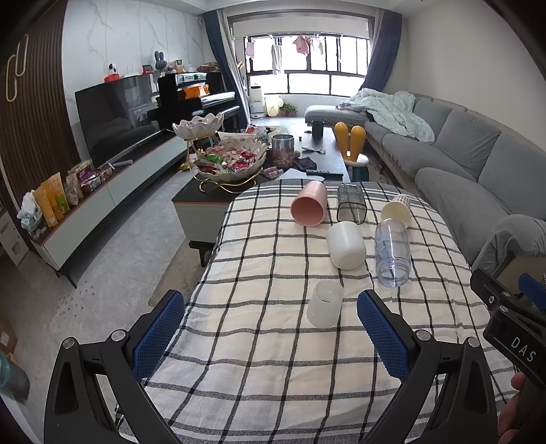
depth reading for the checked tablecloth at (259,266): 37.6 centimetres
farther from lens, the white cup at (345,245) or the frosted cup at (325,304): the white cup
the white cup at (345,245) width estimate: 6.6 centimetres
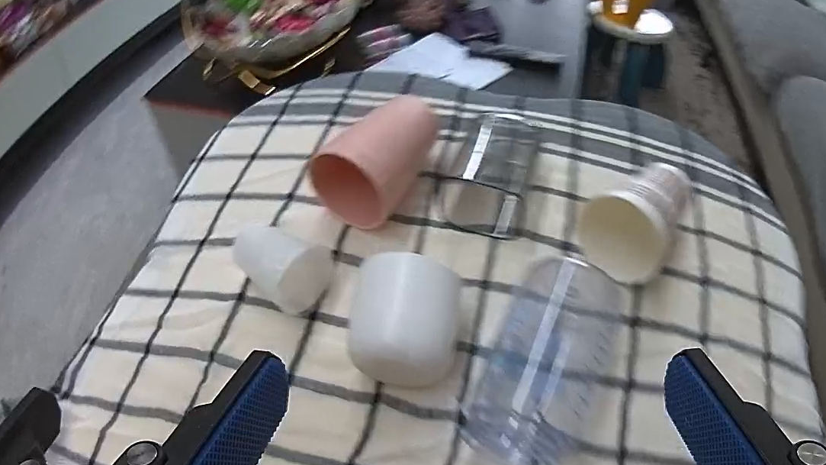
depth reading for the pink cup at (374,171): 32.7 centimetres
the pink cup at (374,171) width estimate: 6.9 centimetres
